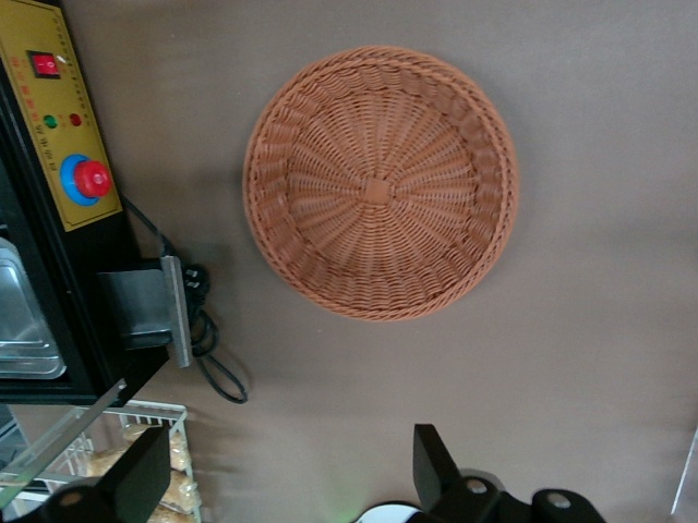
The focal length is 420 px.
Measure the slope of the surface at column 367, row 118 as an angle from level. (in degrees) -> 2 degrees
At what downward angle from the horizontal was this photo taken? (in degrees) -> 67 degrees
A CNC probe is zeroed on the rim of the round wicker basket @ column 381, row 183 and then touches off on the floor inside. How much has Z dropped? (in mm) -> 48 millimeters
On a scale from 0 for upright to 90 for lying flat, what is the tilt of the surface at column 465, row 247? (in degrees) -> 35 degrees
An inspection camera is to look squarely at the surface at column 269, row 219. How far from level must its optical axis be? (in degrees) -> 32 degrees
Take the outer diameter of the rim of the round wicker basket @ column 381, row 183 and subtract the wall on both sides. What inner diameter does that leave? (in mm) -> 275 millimeters
